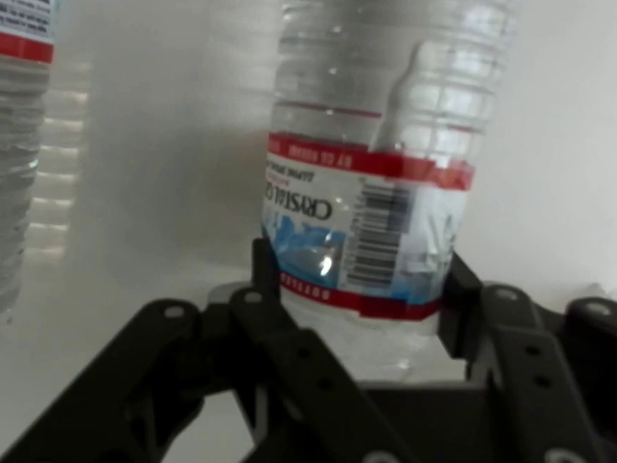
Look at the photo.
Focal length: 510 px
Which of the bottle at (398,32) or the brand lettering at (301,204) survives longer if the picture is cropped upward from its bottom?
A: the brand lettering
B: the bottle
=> B
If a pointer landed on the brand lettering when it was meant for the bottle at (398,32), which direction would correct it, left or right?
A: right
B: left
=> A
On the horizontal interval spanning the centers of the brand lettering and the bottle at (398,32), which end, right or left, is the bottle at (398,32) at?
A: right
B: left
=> A
